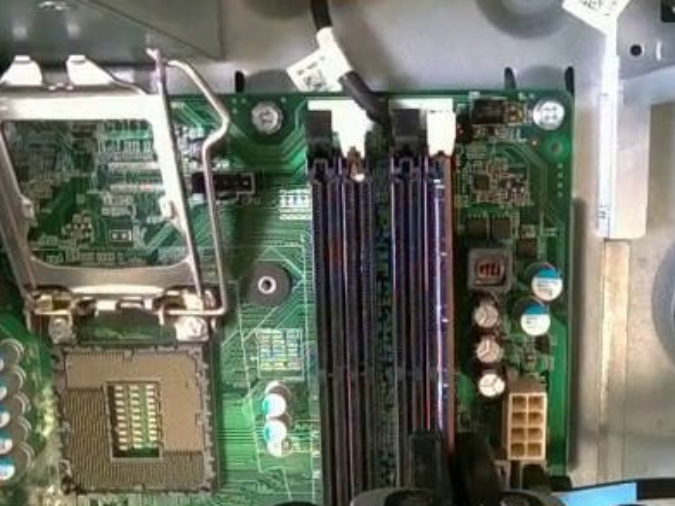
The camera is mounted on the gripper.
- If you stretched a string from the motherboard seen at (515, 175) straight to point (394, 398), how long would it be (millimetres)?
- 65mm
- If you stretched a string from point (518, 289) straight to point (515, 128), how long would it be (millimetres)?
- 42mm
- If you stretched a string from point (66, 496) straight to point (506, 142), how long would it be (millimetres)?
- 155mm
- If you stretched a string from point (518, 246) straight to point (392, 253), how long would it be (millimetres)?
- 35mm
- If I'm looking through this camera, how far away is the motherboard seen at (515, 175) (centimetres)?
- 17.4cm
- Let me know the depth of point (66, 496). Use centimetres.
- 19.9cm
